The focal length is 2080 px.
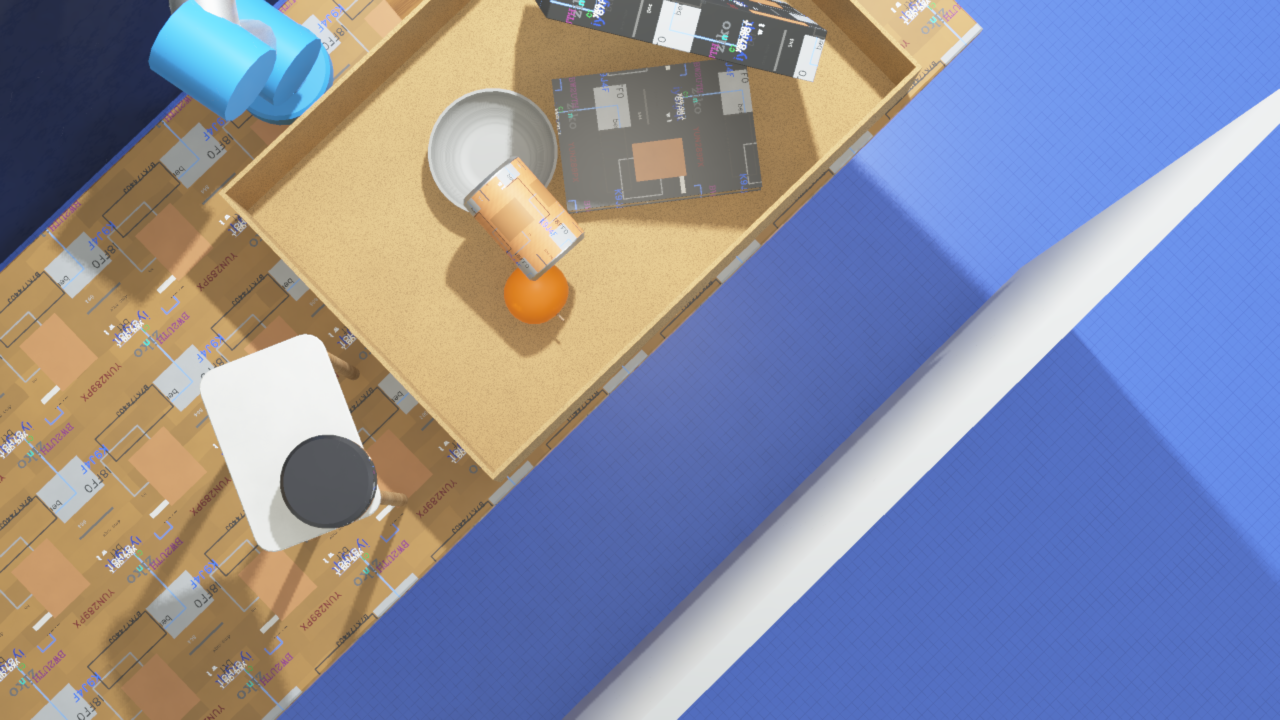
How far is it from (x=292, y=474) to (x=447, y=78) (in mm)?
542

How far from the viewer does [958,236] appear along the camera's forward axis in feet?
9.72

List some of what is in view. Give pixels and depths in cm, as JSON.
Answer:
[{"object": "book", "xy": [656, 135], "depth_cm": 218.7}]

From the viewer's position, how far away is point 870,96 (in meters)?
2.21

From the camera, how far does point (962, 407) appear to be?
5.667 feet

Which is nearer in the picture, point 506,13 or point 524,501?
point 506,13

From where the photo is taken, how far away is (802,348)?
2949mm

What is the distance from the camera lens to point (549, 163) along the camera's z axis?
7.163 ft

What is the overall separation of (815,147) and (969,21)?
0.707ft

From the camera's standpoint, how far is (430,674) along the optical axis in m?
2.91

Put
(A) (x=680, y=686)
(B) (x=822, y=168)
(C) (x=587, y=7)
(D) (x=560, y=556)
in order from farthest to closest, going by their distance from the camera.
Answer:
1. (D) (x=560, y=556)
2. (B) (x=822, y=168)
3. (C) (x=587, y=7)
4. (A) (x=680, y=686)

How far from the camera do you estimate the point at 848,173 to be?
2.97m

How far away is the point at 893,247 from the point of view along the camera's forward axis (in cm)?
296.1

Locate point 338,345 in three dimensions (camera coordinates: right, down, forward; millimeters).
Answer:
(-319, -15, 2195)

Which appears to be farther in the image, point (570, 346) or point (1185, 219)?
point (1185, 219)

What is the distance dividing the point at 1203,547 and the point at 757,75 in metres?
1.13

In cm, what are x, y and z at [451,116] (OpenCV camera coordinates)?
(-19.8, -25.6, 218.5)

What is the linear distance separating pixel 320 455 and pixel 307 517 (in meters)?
0.06
